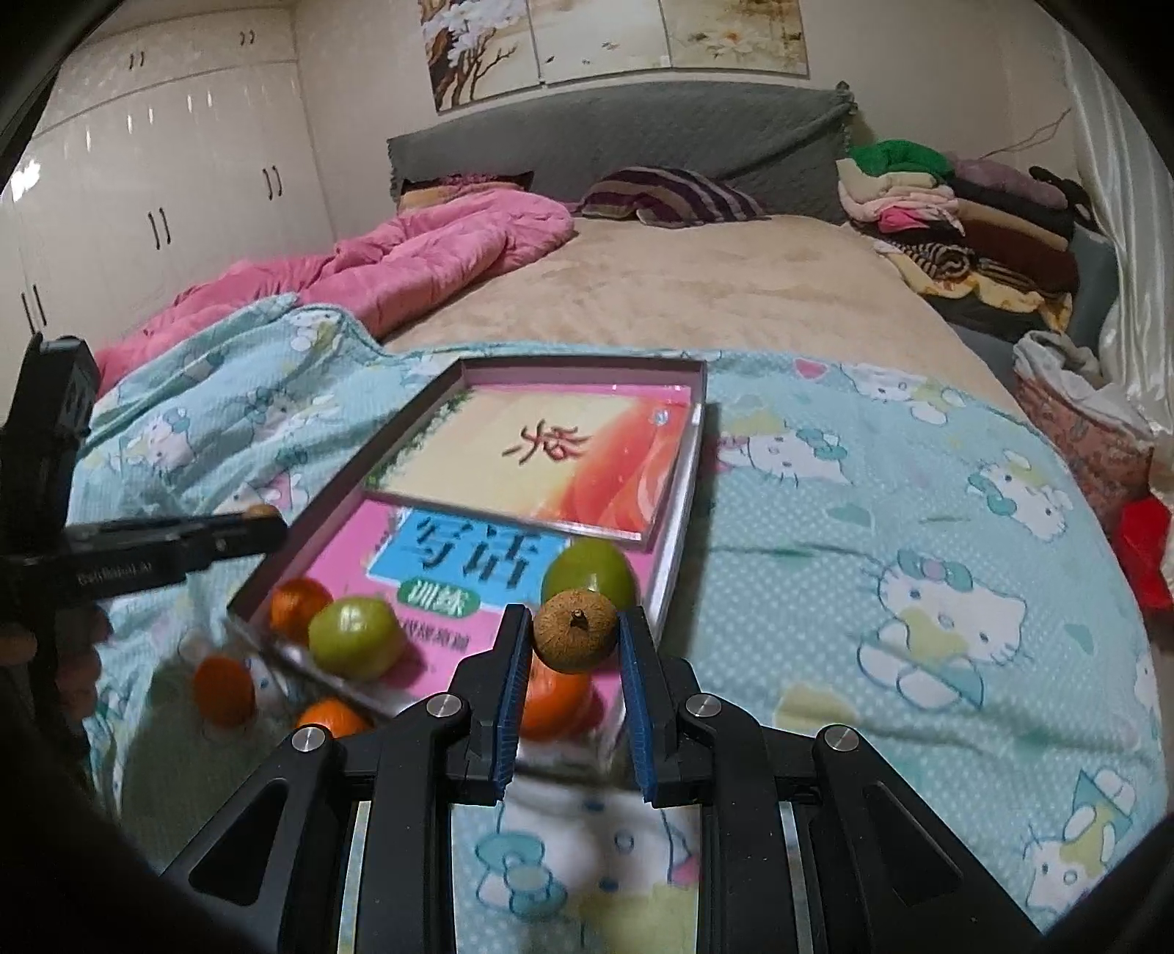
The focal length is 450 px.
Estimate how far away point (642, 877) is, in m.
0.112
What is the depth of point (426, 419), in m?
0.359
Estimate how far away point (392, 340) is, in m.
0.599
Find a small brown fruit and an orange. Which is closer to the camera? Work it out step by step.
Small brown fruit: at (577, 624), depth: about 11.1 cm
Orange: at (221, 684), depth: about 17.0 cm
Depths: 11.1 < 17.0
Closer: small brown fruit
